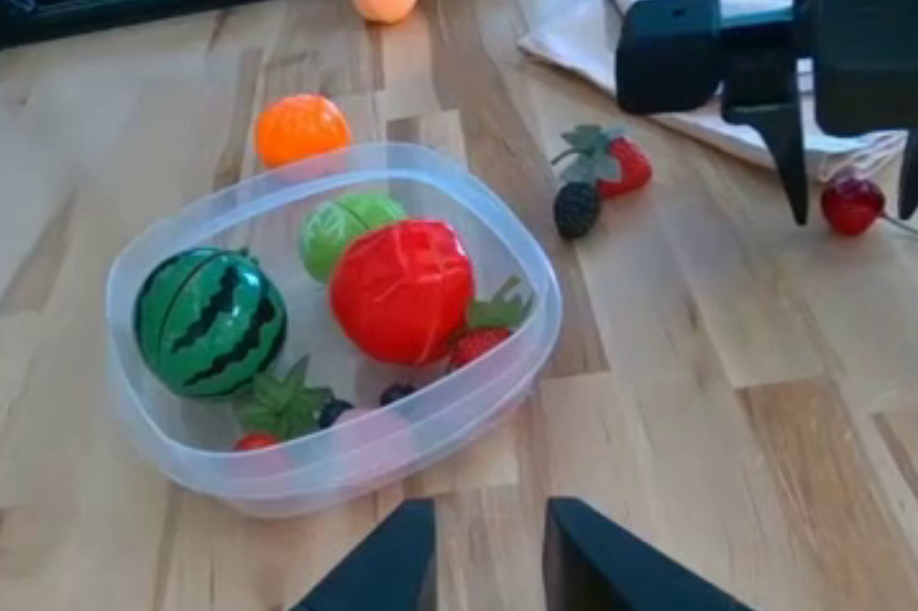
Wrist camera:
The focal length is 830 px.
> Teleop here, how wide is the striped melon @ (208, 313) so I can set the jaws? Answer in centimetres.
My estimate is 5.7 centimetres.
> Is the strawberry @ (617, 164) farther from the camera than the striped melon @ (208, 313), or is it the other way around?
Farther: the strawberry
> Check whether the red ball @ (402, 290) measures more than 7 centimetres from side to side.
Nope.
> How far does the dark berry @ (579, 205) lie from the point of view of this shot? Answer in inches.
The depth is 15.1 inches.
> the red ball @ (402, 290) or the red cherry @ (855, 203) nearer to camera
The red ball is closest.
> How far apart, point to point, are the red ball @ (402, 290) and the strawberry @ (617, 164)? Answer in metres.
Best guess: 0.151 metres.
